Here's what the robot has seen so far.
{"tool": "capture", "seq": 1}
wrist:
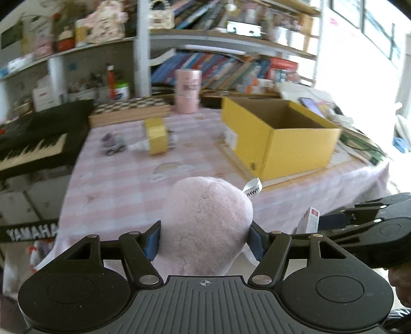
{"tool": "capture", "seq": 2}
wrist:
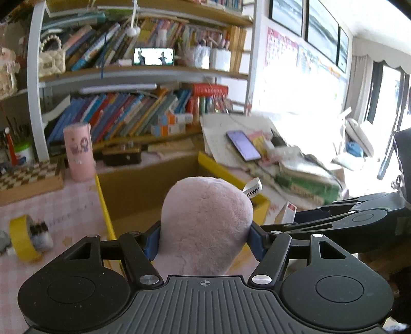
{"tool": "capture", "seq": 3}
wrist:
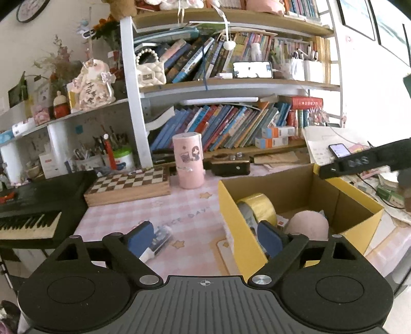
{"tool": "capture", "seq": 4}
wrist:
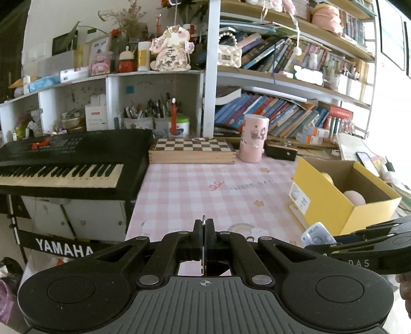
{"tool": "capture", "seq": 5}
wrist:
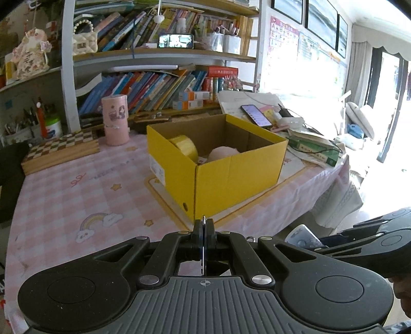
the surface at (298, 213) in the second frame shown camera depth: 8.5 inches
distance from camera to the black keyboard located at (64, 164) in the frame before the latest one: 20.7 inches
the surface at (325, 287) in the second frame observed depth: 1.9 inches
